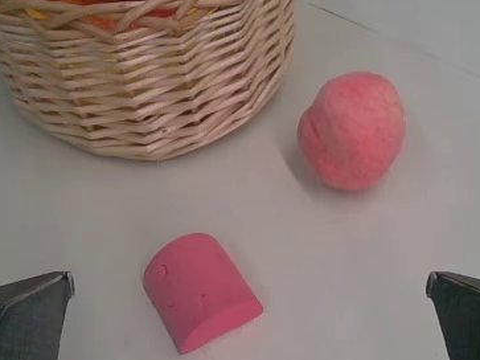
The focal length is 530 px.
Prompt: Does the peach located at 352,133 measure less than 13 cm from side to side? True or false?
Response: true

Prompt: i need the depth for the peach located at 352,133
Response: 28.1 cm

